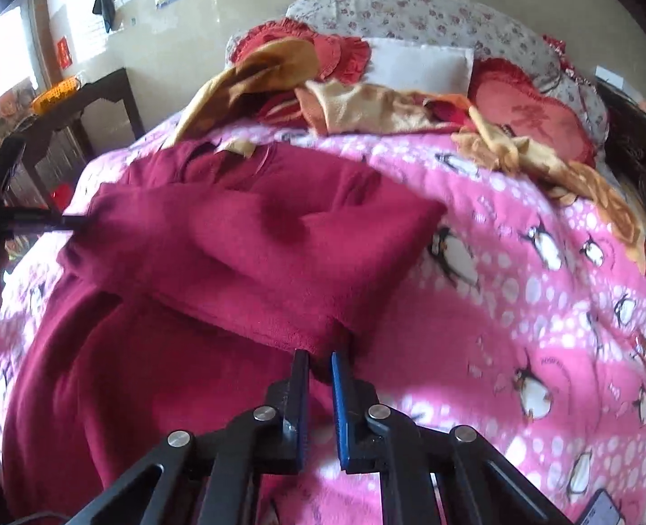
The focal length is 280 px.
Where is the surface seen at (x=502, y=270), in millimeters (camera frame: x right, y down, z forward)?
(149, 3, 197)

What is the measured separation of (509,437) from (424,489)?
16.7 cm

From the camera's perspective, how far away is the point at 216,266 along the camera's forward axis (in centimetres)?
20.0

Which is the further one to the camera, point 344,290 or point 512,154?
point 512,154

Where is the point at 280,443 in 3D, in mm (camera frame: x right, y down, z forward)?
(-11, 49, 64)

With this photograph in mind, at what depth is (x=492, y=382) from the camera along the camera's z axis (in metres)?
0.153

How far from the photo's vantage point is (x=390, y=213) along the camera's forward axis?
18.7 cm

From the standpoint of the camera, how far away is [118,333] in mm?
192

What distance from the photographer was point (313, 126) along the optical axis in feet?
1.010

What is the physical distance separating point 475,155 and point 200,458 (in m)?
0.358

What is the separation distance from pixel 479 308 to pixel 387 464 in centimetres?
15.7

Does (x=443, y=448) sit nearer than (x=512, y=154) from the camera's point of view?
Yes

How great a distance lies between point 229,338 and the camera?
0.183m

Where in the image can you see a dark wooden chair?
(104, 87)

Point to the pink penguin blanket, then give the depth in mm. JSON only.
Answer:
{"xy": [513, 283], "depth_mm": 192}

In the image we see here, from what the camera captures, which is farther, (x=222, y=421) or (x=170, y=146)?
(x=170, y=146)

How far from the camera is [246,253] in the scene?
18.2 cm

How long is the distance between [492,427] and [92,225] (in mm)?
428

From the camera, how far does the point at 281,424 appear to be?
0.070 m

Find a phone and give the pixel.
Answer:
(600, 522)
